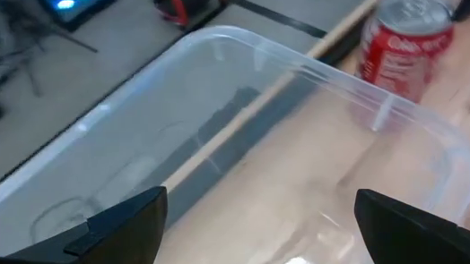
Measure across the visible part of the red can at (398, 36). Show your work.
Real size ≈ 5.9 cm
Edge pixels: (368, 21), (437, 57)
Size in the image = sqrt((437 - 368)^2 + (57 - 21)^2) = 78 px
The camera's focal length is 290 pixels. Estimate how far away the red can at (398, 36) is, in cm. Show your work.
Distance = focal length * real size / size in the image = 290 * 5.9 / 78 = 21.9 cm
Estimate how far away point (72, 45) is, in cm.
203.1
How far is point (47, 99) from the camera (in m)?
1.77
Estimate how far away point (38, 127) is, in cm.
165.5
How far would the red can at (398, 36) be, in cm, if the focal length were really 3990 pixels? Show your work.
Distance = focal length * real size / size in the image = 3990 * 5.9 / 78 = 301.8 cm
